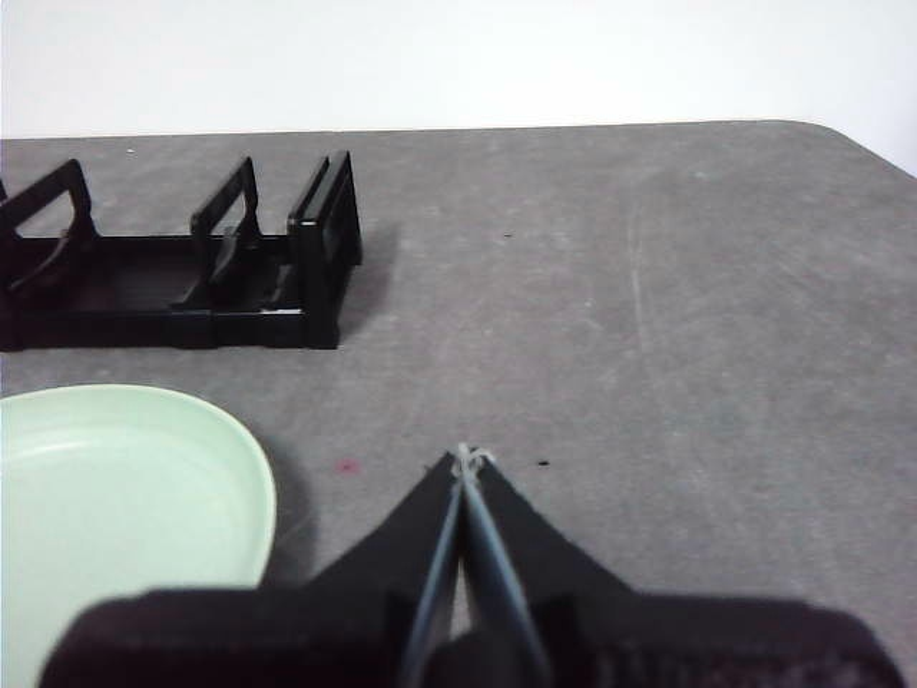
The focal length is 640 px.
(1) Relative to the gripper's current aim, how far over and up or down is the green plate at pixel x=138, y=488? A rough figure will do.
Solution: Left: 144 mm and down: 89 mm
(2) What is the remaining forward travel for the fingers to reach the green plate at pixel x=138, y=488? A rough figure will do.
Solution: 125 mm
